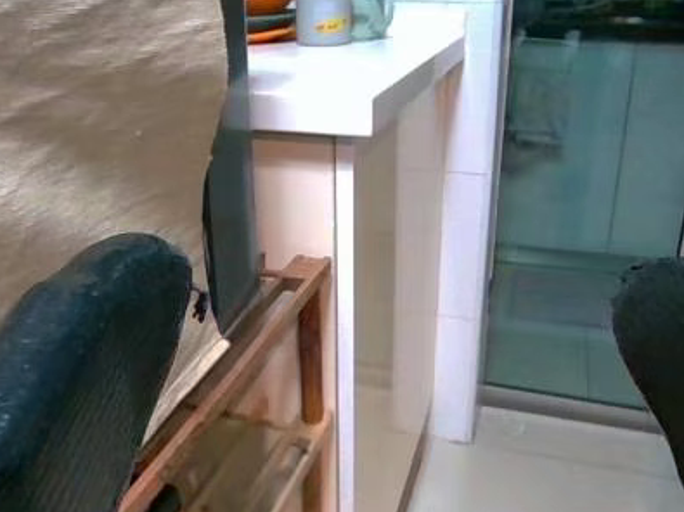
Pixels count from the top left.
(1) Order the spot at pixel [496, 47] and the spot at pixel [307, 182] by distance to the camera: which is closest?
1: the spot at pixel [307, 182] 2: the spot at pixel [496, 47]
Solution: 1
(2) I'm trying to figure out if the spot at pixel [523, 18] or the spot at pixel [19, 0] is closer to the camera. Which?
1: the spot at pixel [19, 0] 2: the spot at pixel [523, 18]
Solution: 1
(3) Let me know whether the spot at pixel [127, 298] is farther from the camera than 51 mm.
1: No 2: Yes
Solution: 2
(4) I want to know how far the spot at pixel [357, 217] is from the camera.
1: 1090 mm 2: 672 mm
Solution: 2
